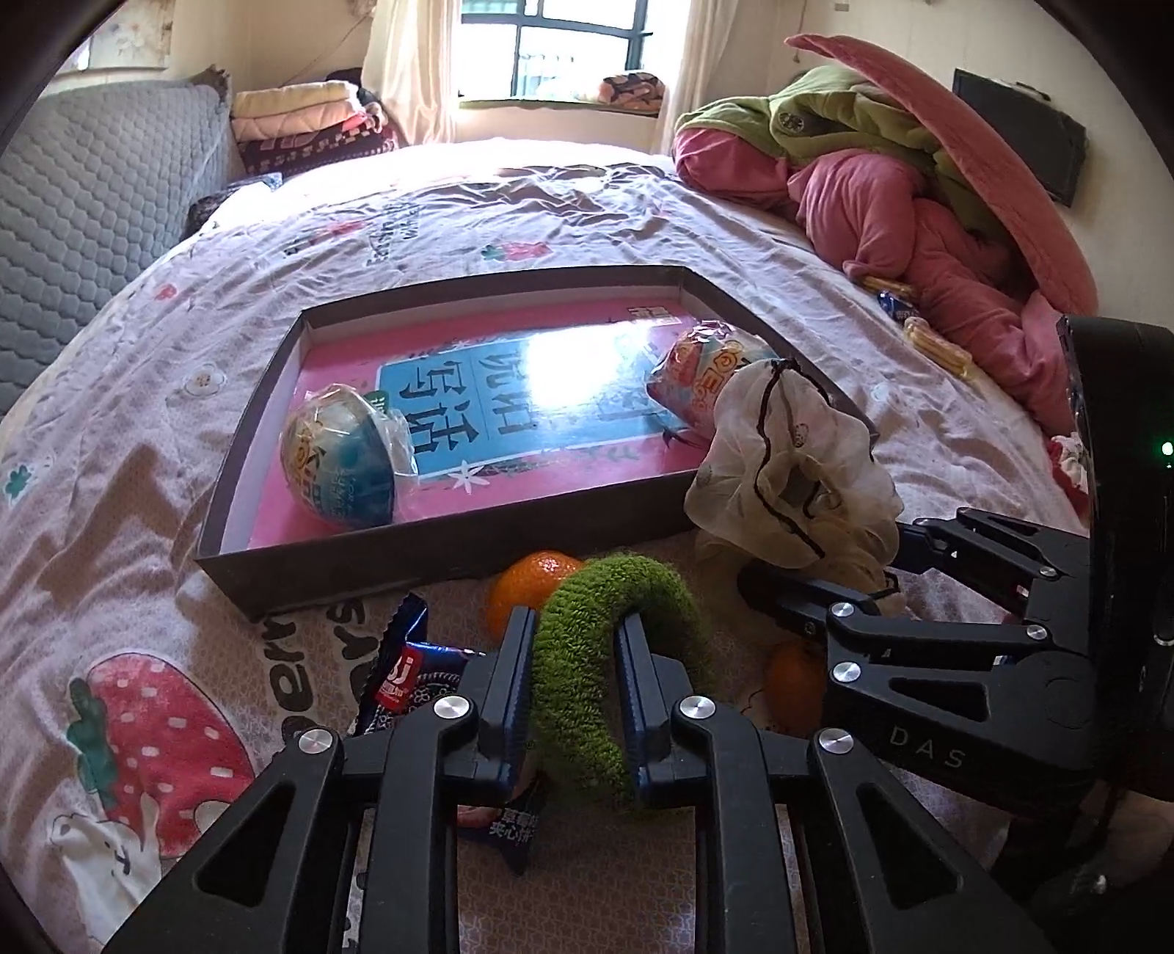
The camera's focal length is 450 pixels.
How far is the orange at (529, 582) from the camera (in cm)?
14.1
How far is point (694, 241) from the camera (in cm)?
47.3
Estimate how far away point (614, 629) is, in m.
0.110
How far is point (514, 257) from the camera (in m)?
0.394
